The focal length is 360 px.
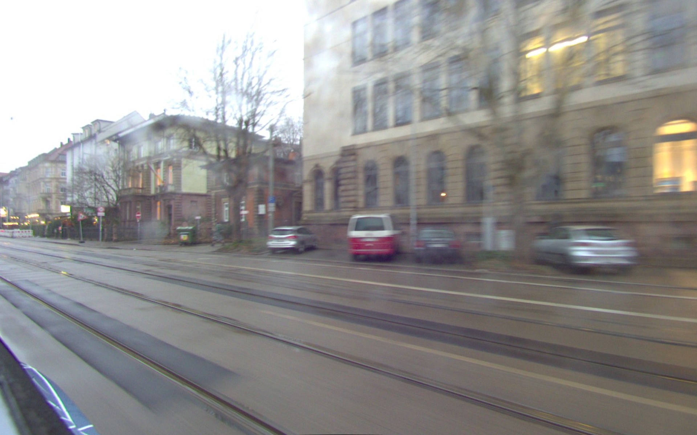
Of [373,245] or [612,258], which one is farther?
[373,245]

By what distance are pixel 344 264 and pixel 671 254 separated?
12.4 metres

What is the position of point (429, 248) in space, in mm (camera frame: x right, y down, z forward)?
(3223, 1172, 13445)

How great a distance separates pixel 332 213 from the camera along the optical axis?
25.9 m

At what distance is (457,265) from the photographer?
13.2m

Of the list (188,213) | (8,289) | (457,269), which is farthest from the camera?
(188,213)

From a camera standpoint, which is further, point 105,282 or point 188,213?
point 188,213

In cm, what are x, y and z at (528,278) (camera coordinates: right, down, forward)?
(579, 189, 1135)

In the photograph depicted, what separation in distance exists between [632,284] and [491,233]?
659 centimetres

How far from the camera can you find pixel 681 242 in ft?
45.2

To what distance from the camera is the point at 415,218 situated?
20.6 metres

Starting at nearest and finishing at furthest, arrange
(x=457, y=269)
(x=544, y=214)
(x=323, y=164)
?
(x=457, y=269), (x=544, y=214), (x=323, y=164)

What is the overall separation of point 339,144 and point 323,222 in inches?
216

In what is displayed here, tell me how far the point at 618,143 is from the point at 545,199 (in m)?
3.50

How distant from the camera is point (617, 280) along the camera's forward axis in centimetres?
967

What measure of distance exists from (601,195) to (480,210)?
5.03 m

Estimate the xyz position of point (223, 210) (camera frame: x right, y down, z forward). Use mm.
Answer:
(-11575, -521, 35071)

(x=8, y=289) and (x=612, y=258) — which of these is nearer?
(x=8, y=289)

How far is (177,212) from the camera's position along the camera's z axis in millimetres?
39800

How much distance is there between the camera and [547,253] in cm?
1248

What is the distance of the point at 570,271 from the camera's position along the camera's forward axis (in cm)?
1093

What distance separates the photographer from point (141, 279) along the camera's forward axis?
33.7 ft

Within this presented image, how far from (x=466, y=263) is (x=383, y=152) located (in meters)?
10.2
